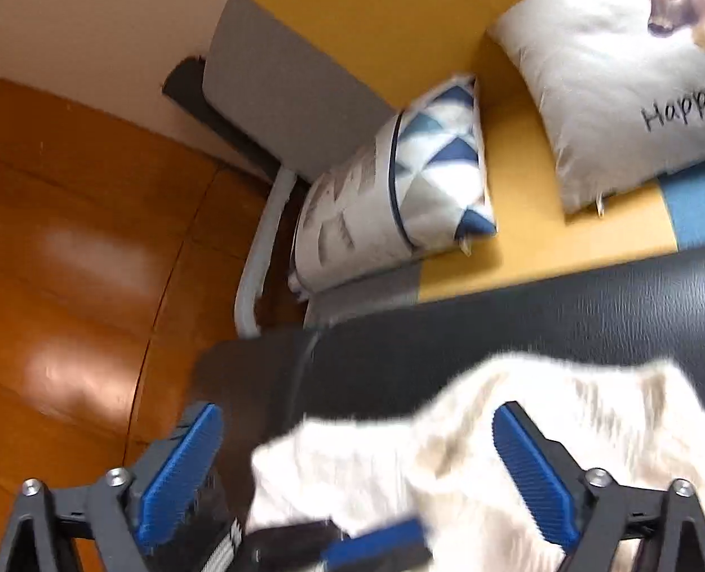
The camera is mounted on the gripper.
Which is closest to the camera between the point at (393, 300) and the point at (483, 408)?

the point at (483, 408)

Which is closest to the camera between the point at (559, 522) and the point at (541, 44)?

the point at (559, 522)

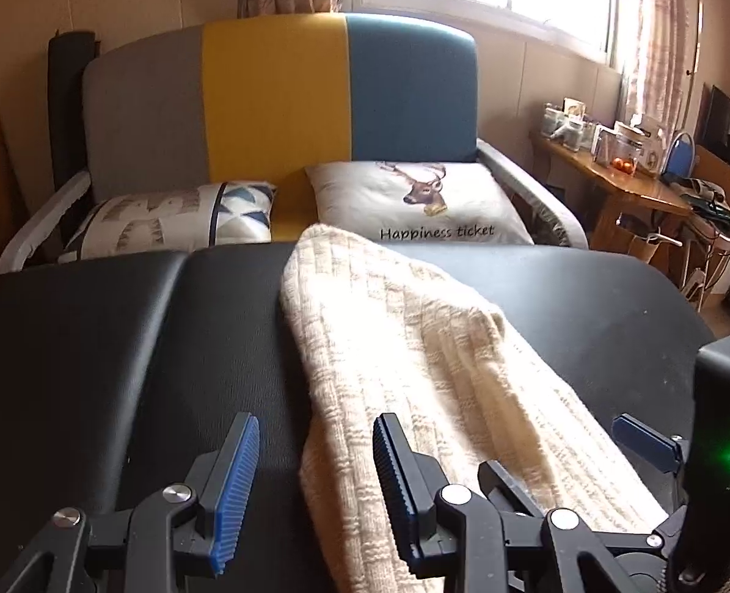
Which is closest to the camera between the point at (355, 266) and the point at (553, 44)?

the point at (355, 266)

Which is closest to the camera between the point at (140, 44) and the point at (453, 245)?

the point at (453, 245)

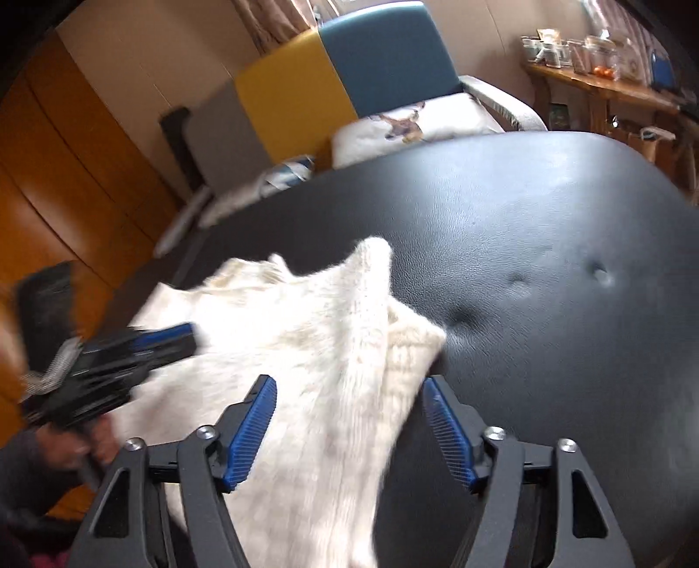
Which is closest to the camera between the point at (409, 221) and the point at (522, 220)?

the point at (522, 220)

Which is closest to the camera between the point at (254, 272) and the point at (451, 297)?

the point at (451, 297)

